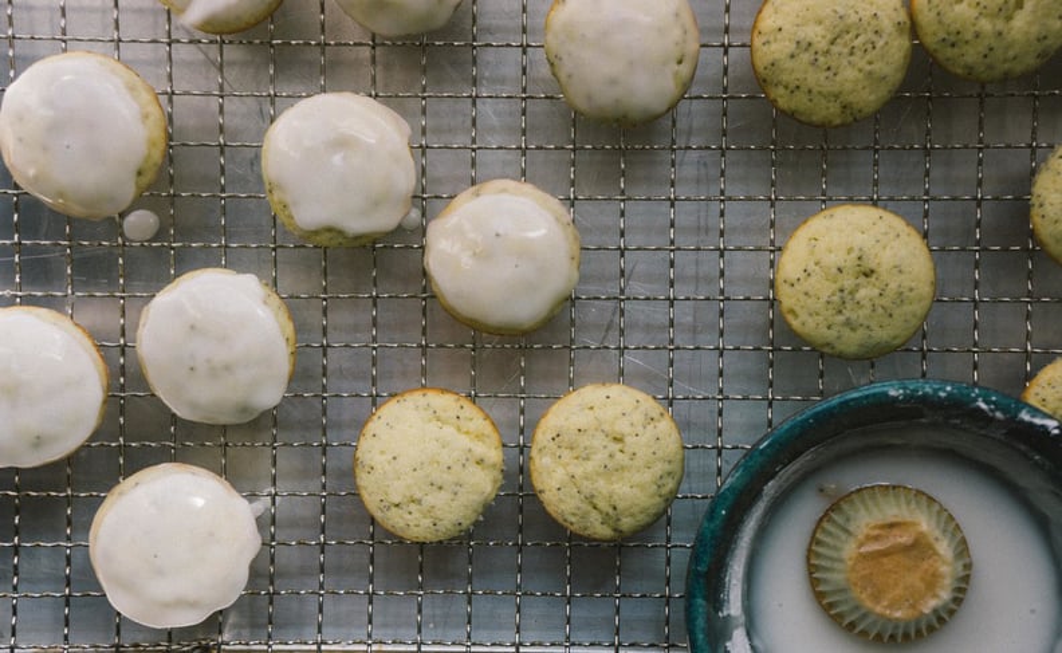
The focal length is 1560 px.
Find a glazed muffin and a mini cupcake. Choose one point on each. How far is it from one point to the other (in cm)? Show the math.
Glazed muffin: at (173, 545), depth: about 43.7 cm
Mini cupcake: at (889, 563), depth: about 42.0 cm
Offset across the image: about 19.7 cm
Depth offset = 43.7 - 42.0 = 1.7 cm
Total distance = sqrt(offset across the image^2 + depth offset^2) = sqrt(19.7^2 + 1.7^2) = 19.8 cm
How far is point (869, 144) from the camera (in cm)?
45.8
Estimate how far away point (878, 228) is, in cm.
43.5
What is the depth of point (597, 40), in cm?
43.3
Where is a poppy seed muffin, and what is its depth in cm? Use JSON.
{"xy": [856, 280], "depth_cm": 43.3}
